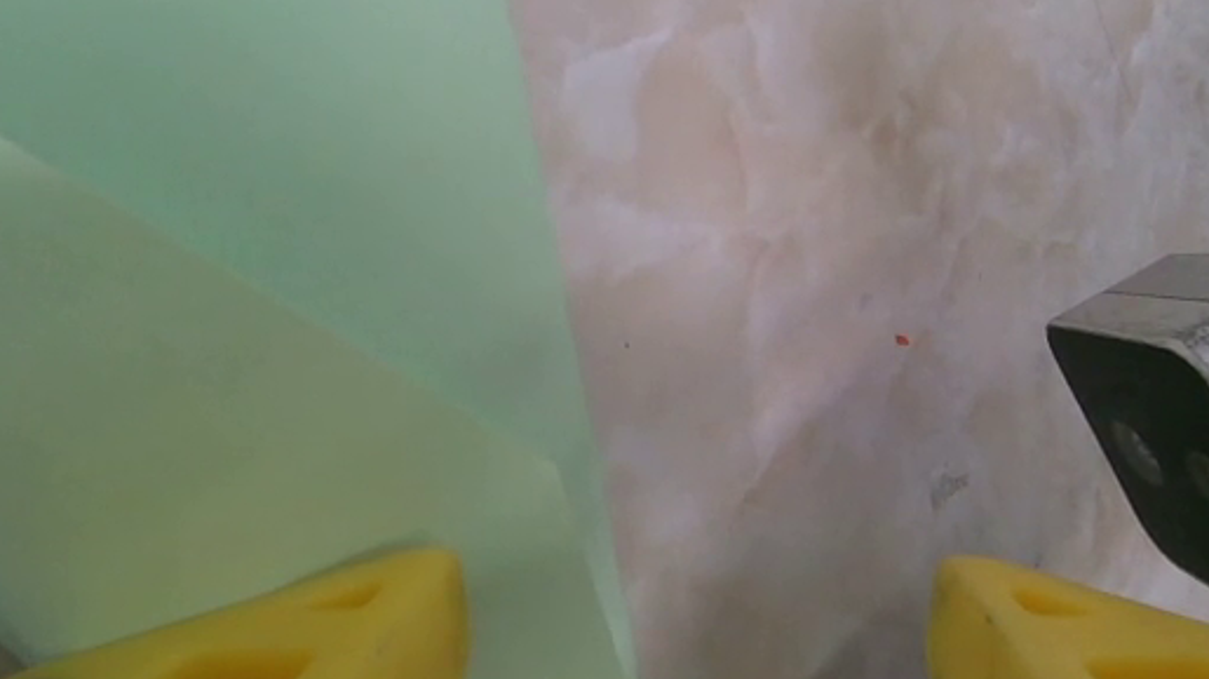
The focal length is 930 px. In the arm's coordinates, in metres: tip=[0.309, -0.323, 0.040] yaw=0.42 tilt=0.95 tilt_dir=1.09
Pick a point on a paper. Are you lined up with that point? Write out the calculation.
Paper: at (238, 231)
Spot straight below the gripper: (558, 561)
Gap right in the image ≈ -0.037 m
Gap up in the image ≈ 0.036 m
Image right, in the arm's axes = (cos(yaw), sin(yaw)) = (cos(0.42), sin(0.42)) = (0.913, 0.408)
Image up, in the arm's axes = (-sin(yaw), cos(yaw)) = (-0.408, 0.913)
Move = gap right * image right + gap up * image up = -0.037 * (0.913, 0.408) + 0.036 * (-0.408, 0.913) = (-0.048, 0.018) m
Goal = tip + move = (0.309, -0.323) + (-0.048, 0.018) = (0.261, -0.305) m
Distance to move = sqrt((-0.048)^2 + 0.018^2) = 0.051 m
Lined up (within 0.02 m)? 0.051 >= 0.02, so no
